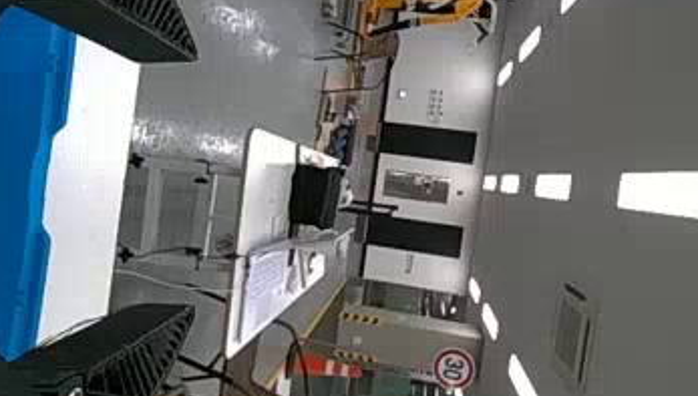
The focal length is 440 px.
(1) Tell me the distance between the camera and the surface at [439, 127]. (Unit: cm) Format: JSON
Solution: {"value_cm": 858}
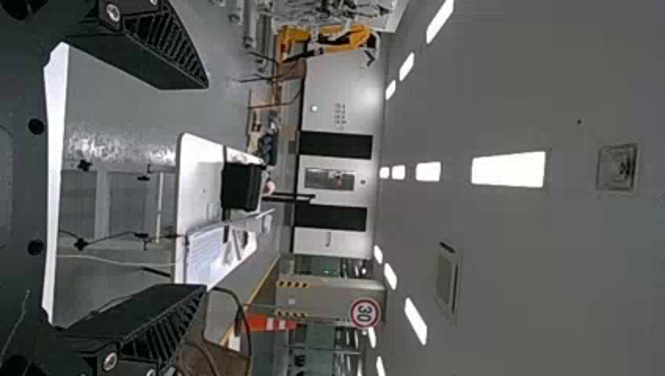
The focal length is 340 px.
(2) Tell me the distance between the camera and the surface at [236, 229]. (Unit: cm) Format: JSON
Solution: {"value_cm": 167}
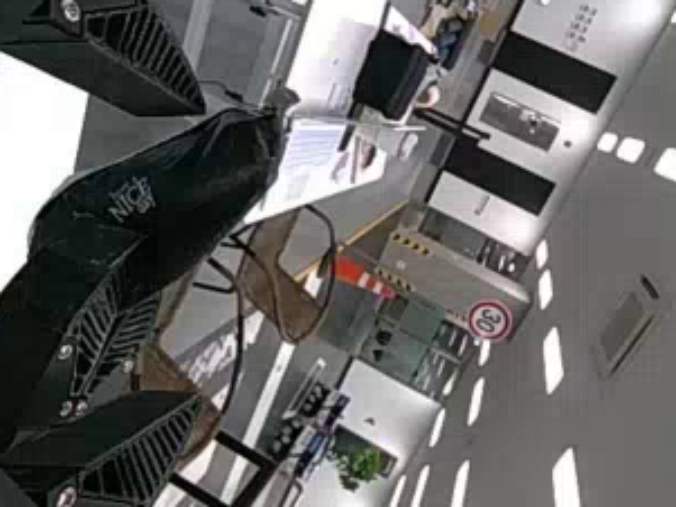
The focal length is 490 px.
(3) Tell me the distance between the camera and the surface at [654, 447]. (Unit: cm) Format: JSON
Solution: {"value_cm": 263}
